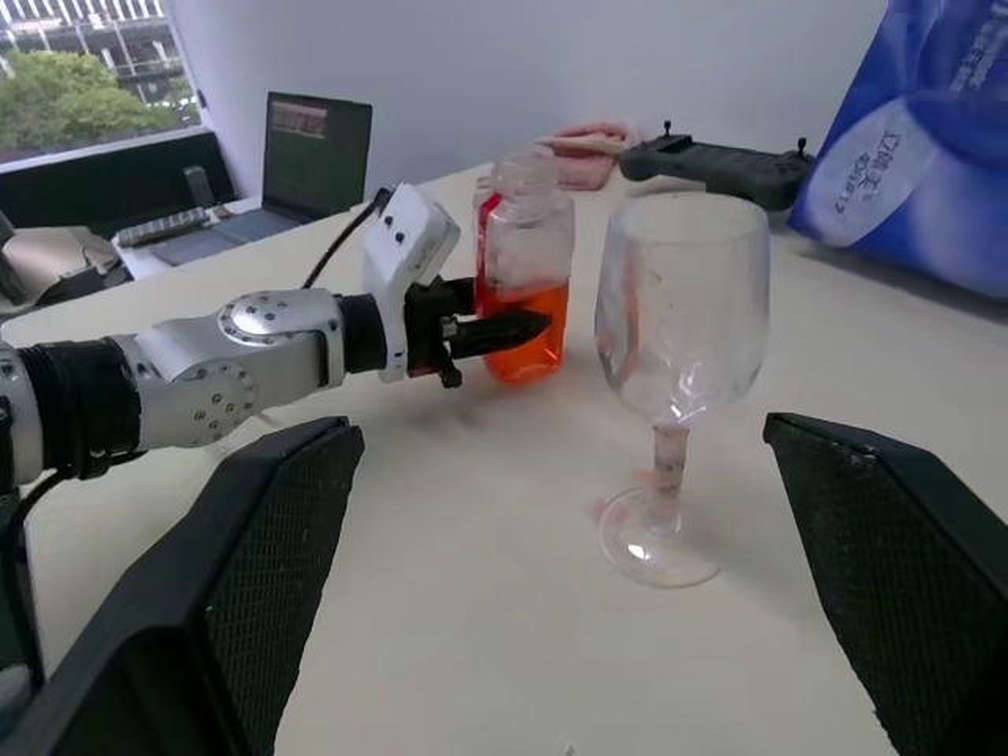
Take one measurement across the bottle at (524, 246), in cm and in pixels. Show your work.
Actual size ≈ 15.6 cm
Opposite edges: (523, 148), (527, 381)
Apparent size = sqrt((527 - 523)^2 + (381 - 148)^2) = 233 px
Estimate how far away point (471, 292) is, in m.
0.408
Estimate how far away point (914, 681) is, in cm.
6.8
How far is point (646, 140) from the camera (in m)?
0.801
